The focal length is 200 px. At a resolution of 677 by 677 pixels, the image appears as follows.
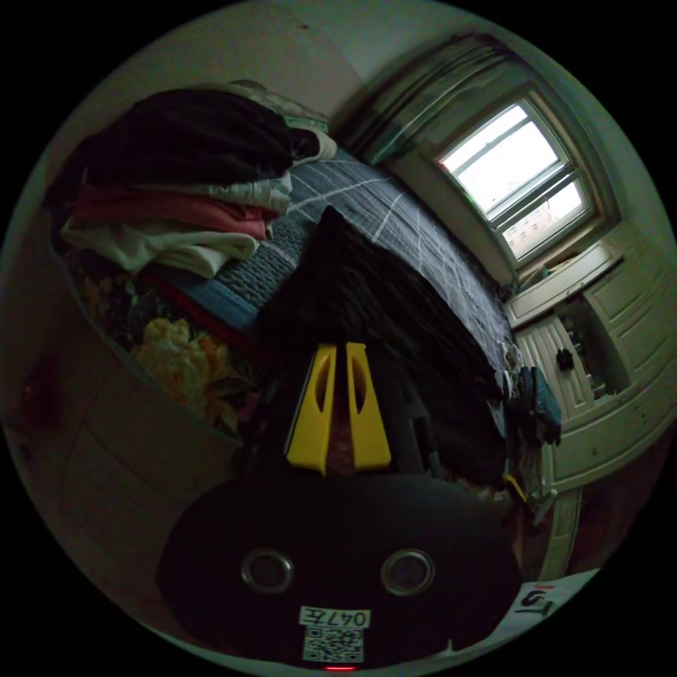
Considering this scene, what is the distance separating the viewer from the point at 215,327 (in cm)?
18.8

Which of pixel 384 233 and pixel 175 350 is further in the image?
pixel 384 233

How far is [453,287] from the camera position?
88.3cm

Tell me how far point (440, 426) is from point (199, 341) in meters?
0.410

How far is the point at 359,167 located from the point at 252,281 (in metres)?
1.369

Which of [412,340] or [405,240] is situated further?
[405,240]

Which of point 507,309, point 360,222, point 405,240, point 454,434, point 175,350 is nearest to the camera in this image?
point 175,350

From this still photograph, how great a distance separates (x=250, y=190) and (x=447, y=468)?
22.13 inches

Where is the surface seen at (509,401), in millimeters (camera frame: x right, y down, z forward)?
(837, 285, 743)

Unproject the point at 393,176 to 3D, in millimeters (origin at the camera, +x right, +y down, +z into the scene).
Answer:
(527, -1646, 1500)

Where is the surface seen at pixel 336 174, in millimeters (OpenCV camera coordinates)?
(-15, -716, 658)

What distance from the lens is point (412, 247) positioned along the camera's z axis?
73.2 cm

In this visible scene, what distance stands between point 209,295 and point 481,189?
268.2cm

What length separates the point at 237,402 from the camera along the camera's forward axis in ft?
0.615

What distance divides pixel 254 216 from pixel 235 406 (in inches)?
9.36

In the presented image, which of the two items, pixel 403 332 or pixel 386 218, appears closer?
pixel 403 332

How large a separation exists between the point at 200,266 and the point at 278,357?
140 millimetres

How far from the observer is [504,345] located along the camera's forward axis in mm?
1124

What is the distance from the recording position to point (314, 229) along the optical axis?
0.371m

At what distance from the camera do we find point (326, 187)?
522 millimetres

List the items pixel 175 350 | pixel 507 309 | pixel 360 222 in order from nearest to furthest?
pixel 175 350
pixel 360 222
pixel 507 309

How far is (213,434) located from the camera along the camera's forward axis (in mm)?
183

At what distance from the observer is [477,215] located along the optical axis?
151.9 centimetres
